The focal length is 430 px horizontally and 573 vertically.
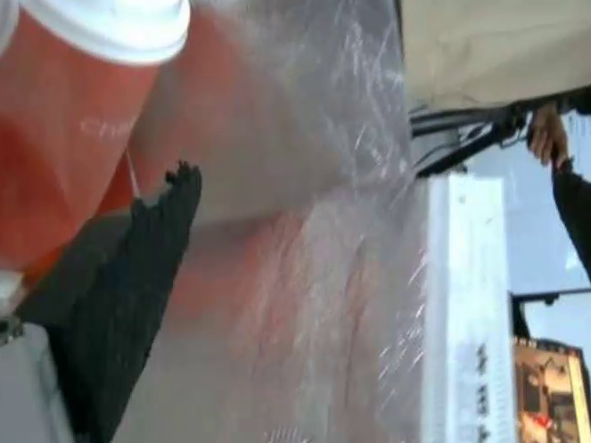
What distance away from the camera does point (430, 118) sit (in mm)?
902

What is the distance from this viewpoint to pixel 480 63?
71.2 centimetres

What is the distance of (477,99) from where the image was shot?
76.2 cm

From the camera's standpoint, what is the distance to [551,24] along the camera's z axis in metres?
0.638
